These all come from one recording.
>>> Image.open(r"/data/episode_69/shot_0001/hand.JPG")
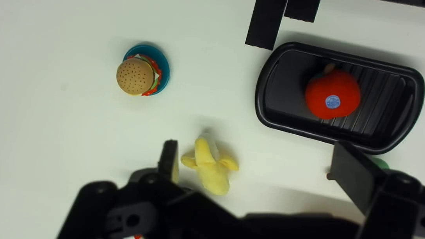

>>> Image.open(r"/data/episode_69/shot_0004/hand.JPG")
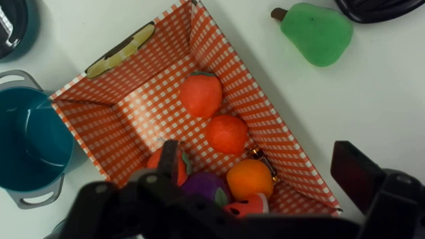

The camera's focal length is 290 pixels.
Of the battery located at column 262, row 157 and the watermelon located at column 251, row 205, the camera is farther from the battery.
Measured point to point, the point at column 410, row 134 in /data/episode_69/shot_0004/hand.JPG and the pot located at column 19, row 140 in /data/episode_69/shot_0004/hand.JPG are fifty-one centimetres apart.
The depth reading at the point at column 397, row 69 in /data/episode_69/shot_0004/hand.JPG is thirty-nine centimetres.
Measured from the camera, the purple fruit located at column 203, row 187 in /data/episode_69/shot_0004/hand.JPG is thirty-two centimetres away.
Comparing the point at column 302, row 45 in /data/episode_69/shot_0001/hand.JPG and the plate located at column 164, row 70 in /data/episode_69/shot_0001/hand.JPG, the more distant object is the plate located at column 164, row 70 in /data/episode_69/shot_0001/hand.JPG.
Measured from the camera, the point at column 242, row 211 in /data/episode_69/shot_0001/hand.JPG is sixty-one centimetres away.
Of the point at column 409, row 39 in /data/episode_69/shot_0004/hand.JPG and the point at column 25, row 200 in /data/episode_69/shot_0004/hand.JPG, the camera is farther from the point at column 409, row 39 in /data/episode_69/shot_0004/hand.JPG.
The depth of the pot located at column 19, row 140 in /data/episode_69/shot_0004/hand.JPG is thirty-six centimetres.
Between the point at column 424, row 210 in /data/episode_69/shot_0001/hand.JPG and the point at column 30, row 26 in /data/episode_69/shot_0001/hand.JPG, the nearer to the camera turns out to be the point at column 424, row 210 in /data/episode_69/shot_0001/hand.JPG.
